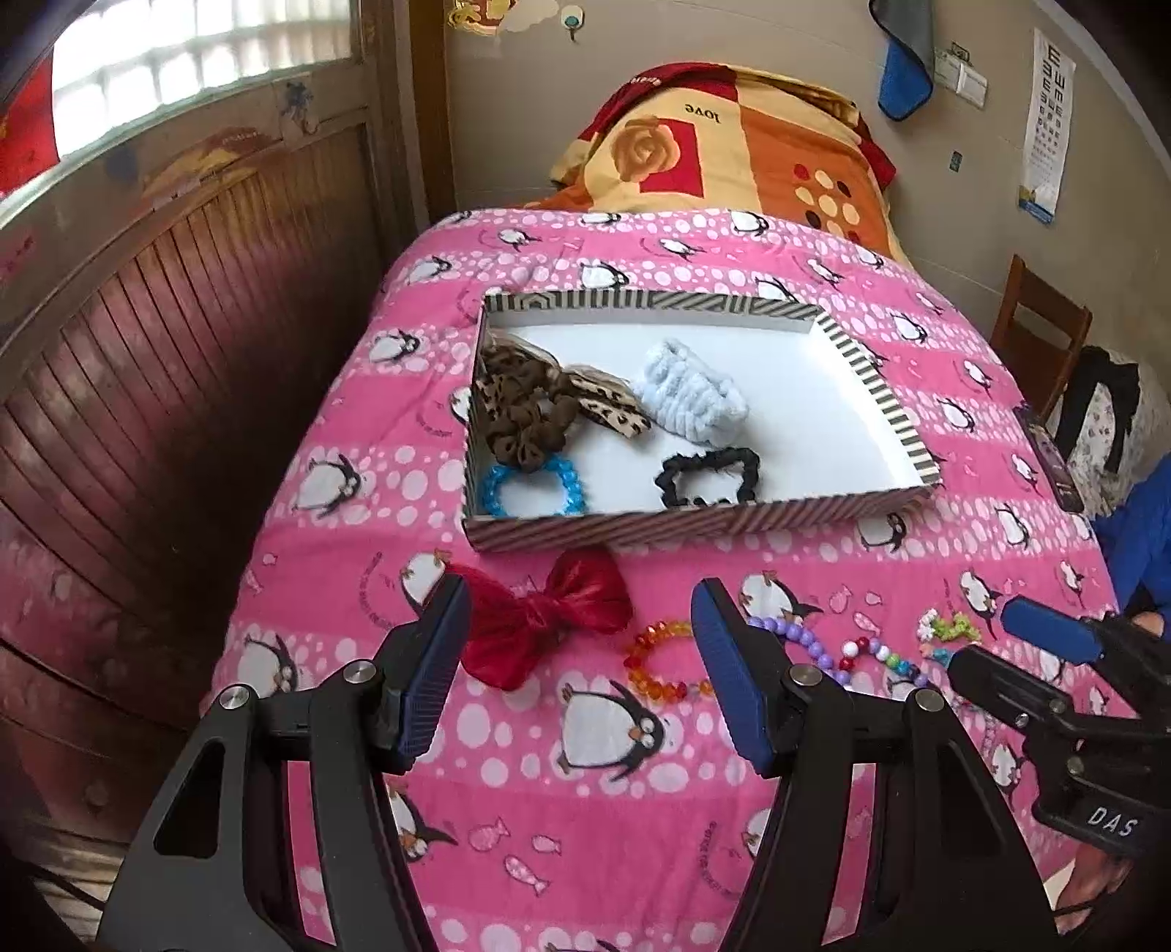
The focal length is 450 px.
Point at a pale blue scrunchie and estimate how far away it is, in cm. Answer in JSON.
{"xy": [689, 398], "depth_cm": 28.6}
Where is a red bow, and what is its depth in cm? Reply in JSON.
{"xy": [583, 593], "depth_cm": 23.1}
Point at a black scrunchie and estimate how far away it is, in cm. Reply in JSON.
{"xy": [721, 458], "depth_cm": 28.6}
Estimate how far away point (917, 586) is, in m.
0.243
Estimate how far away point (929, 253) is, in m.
0.692
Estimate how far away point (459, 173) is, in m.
0.702
